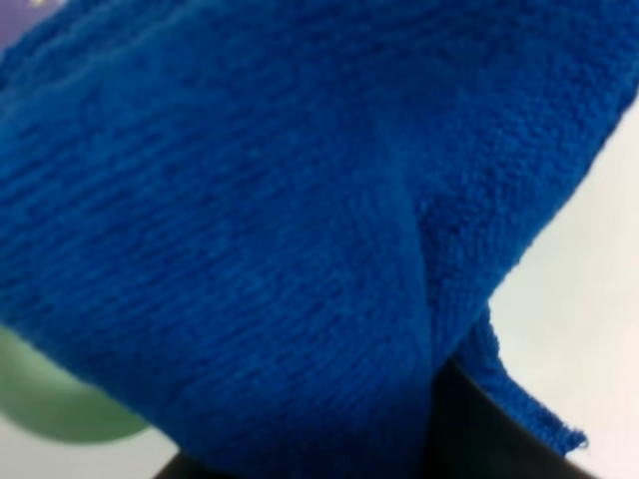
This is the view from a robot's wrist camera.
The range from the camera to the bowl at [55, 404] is 12.4 inches.
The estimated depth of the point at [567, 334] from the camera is 15.1 inches.
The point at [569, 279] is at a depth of 15.2 inches.
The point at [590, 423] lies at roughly 15.2 inches from the camera.
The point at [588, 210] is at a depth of 15.3 inches.
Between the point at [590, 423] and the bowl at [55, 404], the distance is 12.6 inches.
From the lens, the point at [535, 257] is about 15.0 inches away.
